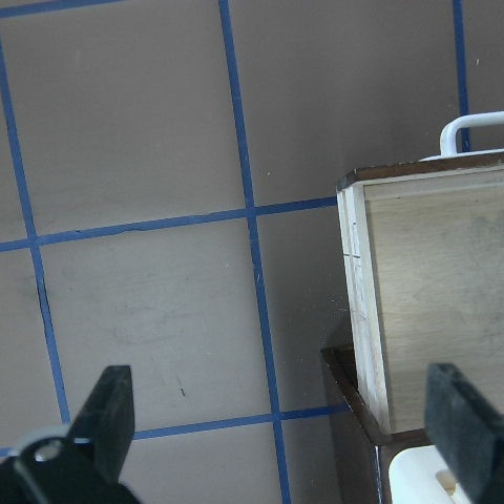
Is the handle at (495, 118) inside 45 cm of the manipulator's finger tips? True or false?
true

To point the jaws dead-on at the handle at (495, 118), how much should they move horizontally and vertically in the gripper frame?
right by 18.0 cm, up by 9.4 cm

